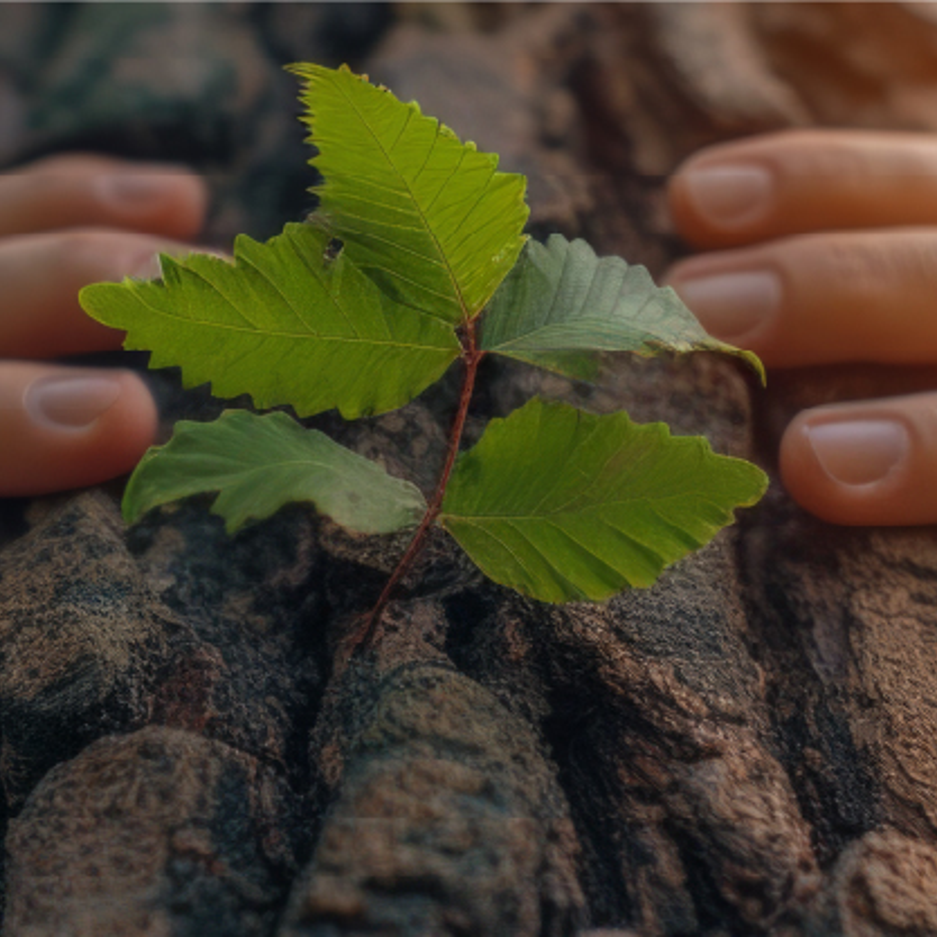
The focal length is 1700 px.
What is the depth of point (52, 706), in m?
0.30
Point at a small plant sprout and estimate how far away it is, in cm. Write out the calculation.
Position in the image: (398, 333)
Edges: (91, 286), (742, 506)
Apparent size = √((742 − 91)² + (506 − 286)²) = 687 px
Physical size ≈ 9.9 cm
Distance = focal length × physical size / apparent size = 1700 × 9.9 / 687 = 24.5 cm
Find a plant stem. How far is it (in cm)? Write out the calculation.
Position in the image: (437, 488)
Edges: (365, 643), (475, 320)
Apparent size = √((475 − 365)² + (643 − 320)²) = 341 px
Physical size ≈ 5.0 cm
Distance = focal length × physical size / apparent size = 1700 × 5.0 / 341 = 24.9 cm
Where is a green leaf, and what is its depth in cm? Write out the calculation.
Position in the image: (279, 326)
Edges: (84, 293), (457, 356)
Apparent size = √((457 − 84)² + (356 − 293)²) = 378 px
Physical size ≈ 5.4 cm
Distance = focal length × physical size / apparent size = 1700 × 5.4 / 378 = 24.3 cm
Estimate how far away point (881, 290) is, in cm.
36.8
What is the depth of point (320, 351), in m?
0.24
